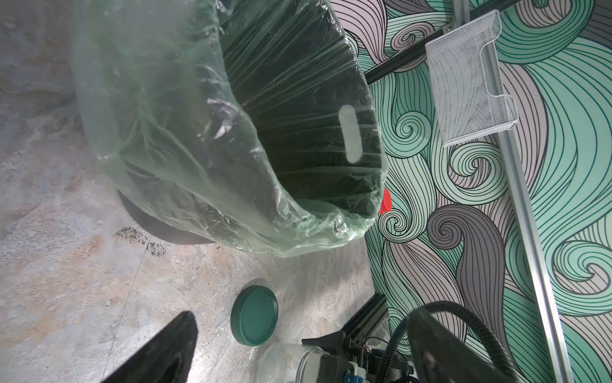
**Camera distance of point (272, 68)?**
approximately 26.8 cm

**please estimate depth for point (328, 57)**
approximately 25.3 cm

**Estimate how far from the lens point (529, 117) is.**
approximately 53.5 cm

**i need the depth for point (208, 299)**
approximately 31.0 cm

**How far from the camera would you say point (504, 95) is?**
approximately 51.6 cm

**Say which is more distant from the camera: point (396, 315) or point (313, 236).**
point (396, 315)

